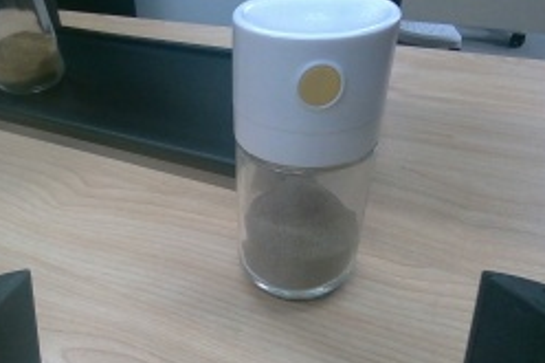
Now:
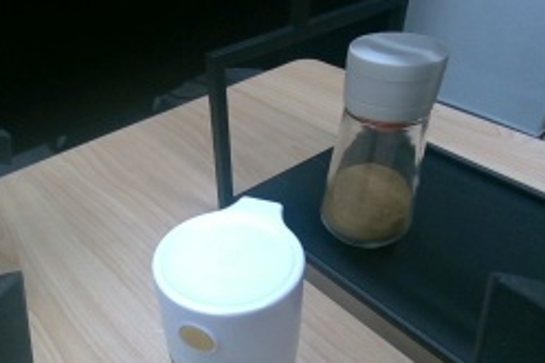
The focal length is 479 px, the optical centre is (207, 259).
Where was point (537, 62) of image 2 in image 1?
hidden
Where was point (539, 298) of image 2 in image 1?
on the gripper
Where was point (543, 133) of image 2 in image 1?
hidden
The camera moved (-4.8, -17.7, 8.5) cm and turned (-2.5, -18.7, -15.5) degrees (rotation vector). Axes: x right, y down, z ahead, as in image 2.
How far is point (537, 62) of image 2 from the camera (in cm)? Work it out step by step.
In image 1: hidden, so can't triangulate
Depth ≈ 137.8 cm
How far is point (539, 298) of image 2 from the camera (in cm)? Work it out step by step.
In image 1: it moves with the camera, so can't triangulate
Depth ≈ 7.9 cm
